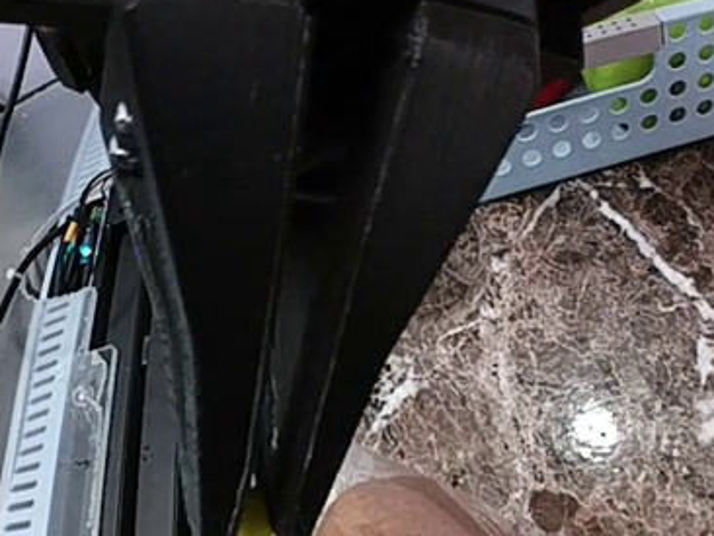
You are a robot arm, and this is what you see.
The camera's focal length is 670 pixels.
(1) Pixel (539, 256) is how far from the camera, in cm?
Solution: 28.7 cm
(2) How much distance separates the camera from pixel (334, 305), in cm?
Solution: 8.3 cm
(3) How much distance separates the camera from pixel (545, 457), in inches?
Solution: 9.0 in
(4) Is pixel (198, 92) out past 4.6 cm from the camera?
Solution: yes
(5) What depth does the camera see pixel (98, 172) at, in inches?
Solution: 18.1 in
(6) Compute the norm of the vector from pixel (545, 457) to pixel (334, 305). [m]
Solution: 0.173 m
